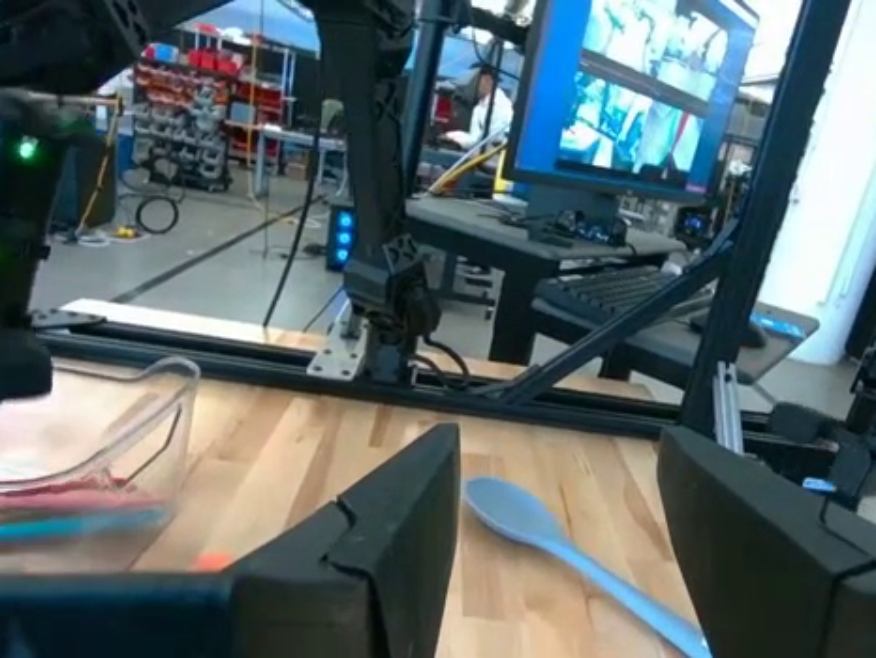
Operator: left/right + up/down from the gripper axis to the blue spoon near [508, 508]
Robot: Left 10 millimetres and down 236 millimetres
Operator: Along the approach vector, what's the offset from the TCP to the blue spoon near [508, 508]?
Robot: Roughly 319 millimetres
